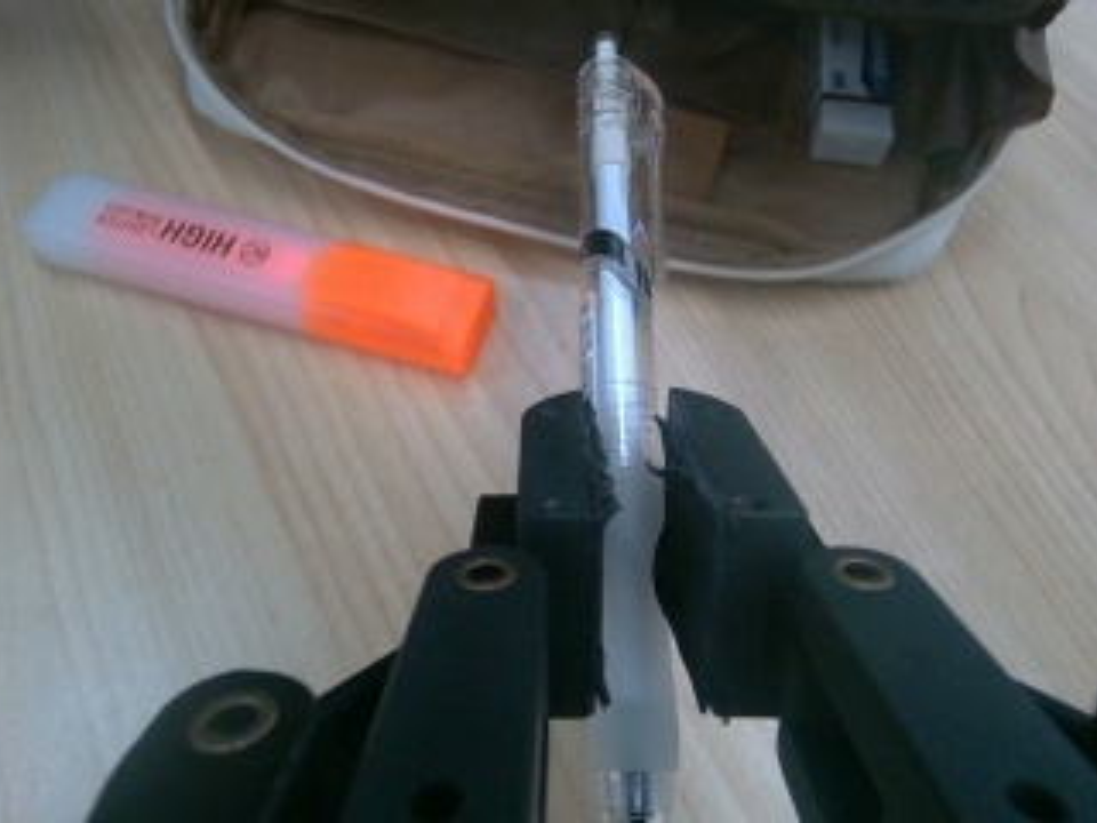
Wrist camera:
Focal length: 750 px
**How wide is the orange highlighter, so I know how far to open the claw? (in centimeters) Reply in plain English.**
Around 2.2 centimeters across.

